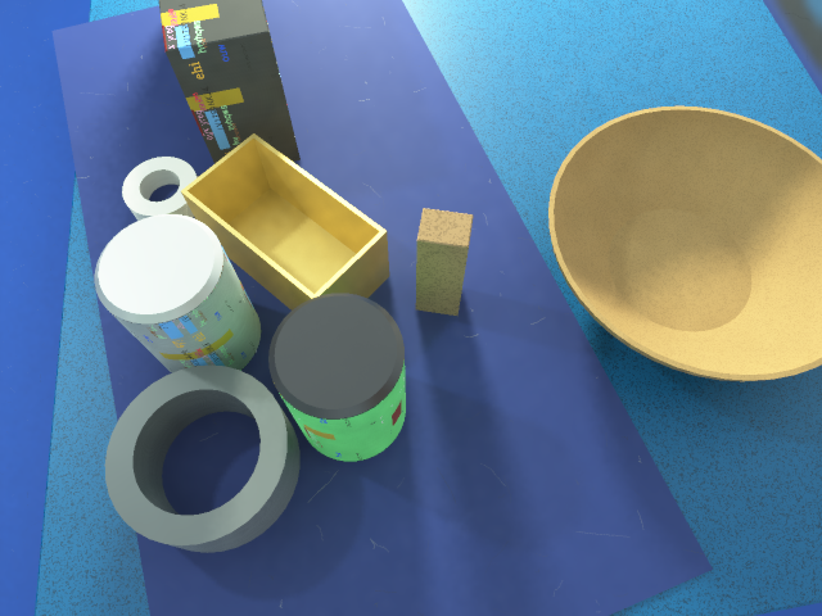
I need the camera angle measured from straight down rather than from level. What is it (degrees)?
26

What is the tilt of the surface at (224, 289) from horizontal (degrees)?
90

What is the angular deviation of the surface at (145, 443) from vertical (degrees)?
0

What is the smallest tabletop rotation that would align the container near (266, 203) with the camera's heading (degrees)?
49

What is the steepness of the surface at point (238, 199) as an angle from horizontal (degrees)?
90

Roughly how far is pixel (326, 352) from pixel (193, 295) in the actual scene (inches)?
3

